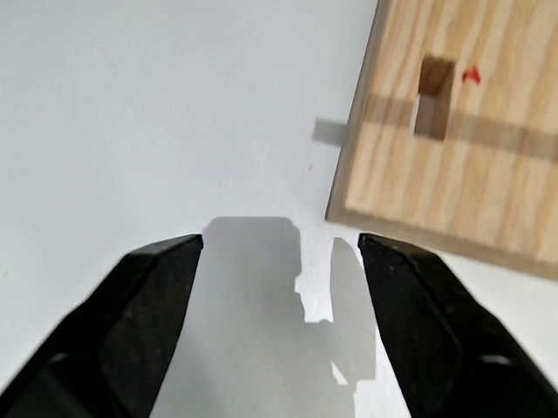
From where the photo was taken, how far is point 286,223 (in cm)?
12.0

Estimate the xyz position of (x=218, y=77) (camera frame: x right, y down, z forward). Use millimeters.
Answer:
(-31, -76, 136)

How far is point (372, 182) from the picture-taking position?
0.109 meters

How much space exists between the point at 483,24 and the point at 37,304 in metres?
0.227

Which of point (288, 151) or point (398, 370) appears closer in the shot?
point (398, 370)

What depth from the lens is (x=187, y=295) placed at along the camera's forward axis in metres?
0.090

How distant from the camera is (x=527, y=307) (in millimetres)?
109

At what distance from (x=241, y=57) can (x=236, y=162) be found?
0.188ft

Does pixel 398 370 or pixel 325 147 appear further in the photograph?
pixel 325 147

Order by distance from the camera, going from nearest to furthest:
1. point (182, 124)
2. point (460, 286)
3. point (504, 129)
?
1. point (460, 286)
2. point (504, 129)
3. point (182, 124)

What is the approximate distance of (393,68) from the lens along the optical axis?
0.112 metres

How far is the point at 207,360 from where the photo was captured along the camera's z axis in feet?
0.356

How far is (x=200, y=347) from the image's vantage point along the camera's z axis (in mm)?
110

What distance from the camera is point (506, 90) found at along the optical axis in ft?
0.355

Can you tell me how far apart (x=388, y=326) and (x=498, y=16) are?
0.139 metres

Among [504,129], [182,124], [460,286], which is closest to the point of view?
[460,286]

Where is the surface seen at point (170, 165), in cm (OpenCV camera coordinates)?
(-5.2, -2.8, 12.8)

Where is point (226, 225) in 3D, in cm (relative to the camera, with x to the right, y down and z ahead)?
(-2.4, 0.0, 12.1)

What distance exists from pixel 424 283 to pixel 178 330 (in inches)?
2.78

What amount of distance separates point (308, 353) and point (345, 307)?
0.024 metres

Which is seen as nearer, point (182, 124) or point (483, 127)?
point (483, 127)

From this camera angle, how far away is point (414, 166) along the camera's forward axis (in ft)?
0.356

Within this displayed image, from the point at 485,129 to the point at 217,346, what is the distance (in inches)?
5.55
